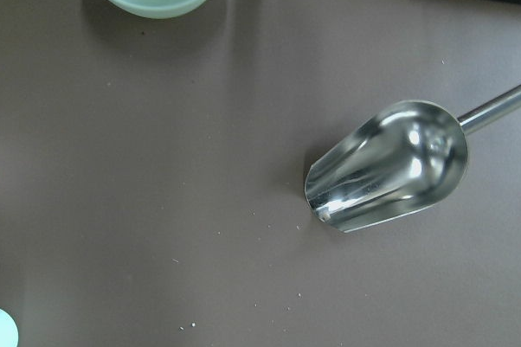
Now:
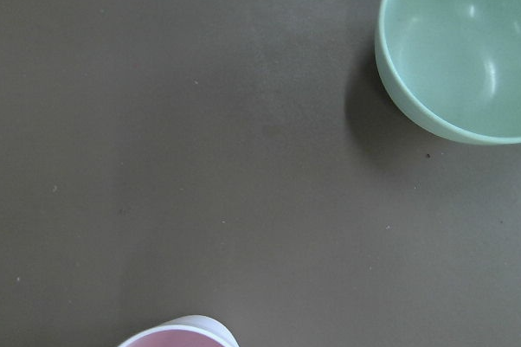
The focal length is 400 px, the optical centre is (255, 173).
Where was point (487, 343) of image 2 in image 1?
[175, 163]
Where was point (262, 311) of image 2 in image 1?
[12, 141]
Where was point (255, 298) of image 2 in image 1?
[7, 132]
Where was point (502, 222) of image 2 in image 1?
[193, 81]
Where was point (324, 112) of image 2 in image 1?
[64, 0]
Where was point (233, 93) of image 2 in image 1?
out of view
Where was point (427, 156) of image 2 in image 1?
[142, 33]
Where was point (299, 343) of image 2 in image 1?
[39, 162]
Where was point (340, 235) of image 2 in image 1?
[72, 89]
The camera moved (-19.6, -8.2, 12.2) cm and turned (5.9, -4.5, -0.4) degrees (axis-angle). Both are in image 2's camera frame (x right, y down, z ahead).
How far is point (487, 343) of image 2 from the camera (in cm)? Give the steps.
Match in image 1: (175, 163)
Lens distortion: small
With the camera's turn undone = (175, 163) rotated by (-5.9, 4.5, 0.4) degrees = (207, 204)
Disparity in x = 207 - 487 = -280 px
Pixels from centre = 207 - 255 = -48 px
Depth = (focal length · move right - pixels from centre · move ahead) / disparity = (400 · (-19.6) - (-48) · 12.2) / (-280) = (-7840 - (-585.6)) / (-280) = -7254.4 / (-280) = 25.9 cm
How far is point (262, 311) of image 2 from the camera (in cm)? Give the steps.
Match in image 1: (12, 141)
Lens distortion: small
With the camera's turn undone = (12, 141) rotated by (-5.9, 4.5, 0.4) degrees = (54, 181)
Disparity in x = 54 - 262 = -208 px
Pixels from centre = 54 - 255 = -201 px
Depth = (focal length · move right - pixels from centre · move ahead) / disparity = (400 · (-19.6) - (-201) · 12.2) / (-208) = (-7840 - (-2452.2)) / (-208) = -5387.8 / (-208) = 25.9 cm
